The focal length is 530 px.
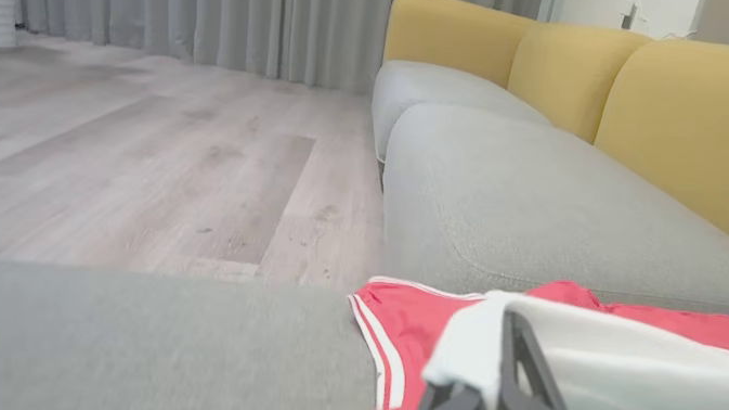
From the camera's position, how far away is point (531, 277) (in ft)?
1.85

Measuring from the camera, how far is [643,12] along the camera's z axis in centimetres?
204.7

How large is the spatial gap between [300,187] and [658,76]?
3.591 ft

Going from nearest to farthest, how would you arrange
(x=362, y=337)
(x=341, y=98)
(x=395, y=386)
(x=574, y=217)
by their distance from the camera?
(x=395, y=386)
(x=362, y=337)
(x=574, y=217)
(x=341, y=98)

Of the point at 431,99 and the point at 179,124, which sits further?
the point at 179,124

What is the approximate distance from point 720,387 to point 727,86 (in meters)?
1.10

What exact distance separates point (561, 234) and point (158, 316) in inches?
18.67

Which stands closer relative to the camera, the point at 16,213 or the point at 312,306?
the point at 312,306

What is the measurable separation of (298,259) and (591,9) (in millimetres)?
2131

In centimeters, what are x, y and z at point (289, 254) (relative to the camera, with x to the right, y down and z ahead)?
(-17.1, 12.0, 132.4)

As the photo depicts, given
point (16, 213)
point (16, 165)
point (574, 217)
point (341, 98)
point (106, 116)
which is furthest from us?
point (341, 98)

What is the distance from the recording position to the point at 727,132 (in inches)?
37.54

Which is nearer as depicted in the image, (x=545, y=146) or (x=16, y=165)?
(x=545, y=146)

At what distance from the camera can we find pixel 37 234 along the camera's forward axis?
1.25 m

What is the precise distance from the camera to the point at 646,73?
1348mm

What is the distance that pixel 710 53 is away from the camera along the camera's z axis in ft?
3.70

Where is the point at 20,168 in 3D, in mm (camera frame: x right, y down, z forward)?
(-869, -82, 1589)

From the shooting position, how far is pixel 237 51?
370.1cm

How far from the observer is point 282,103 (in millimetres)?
2993

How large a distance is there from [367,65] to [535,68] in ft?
5.20

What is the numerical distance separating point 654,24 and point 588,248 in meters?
1.73

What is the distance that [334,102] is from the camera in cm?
326.8

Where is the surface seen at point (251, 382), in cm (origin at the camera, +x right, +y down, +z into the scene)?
(-5.9, 9.3, 28.7)
